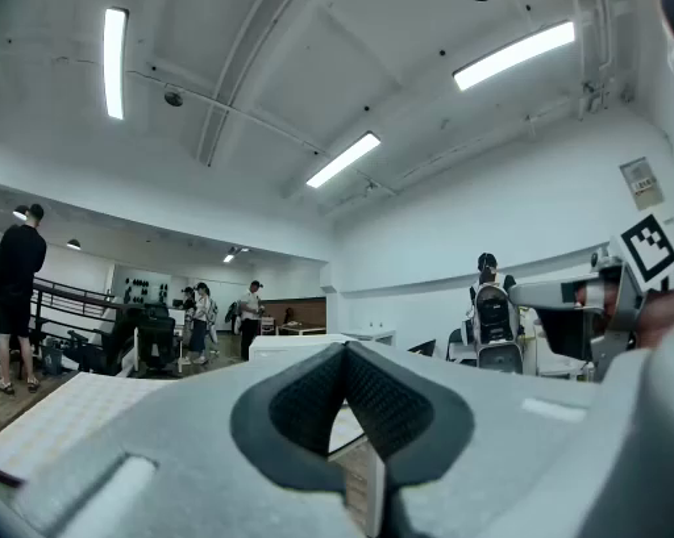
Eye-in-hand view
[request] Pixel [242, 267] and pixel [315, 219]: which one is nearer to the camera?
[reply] pixel [315, 219]
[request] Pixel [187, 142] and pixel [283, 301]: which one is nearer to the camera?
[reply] pixel [187, 142]
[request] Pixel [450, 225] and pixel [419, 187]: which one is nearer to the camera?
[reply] pixel [450, 225]
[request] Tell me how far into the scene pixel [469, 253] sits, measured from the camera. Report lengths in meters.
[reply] 2.35
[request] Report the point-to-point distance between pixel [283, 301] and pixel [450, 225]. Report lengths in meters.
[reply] 4.74
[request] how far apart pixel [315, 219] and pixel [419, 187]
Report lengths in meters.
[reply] 2.24
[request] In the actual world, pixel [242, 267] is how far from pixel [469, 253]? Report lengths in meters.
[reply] 5.48
